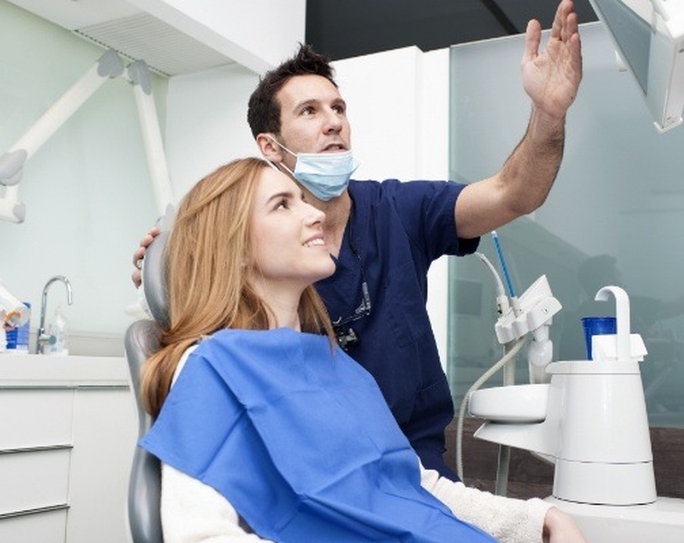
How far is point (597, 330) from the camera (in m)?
1.487
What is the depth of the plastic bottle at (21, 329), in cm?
241.8
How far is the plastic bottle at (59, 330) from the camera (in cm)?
264.8
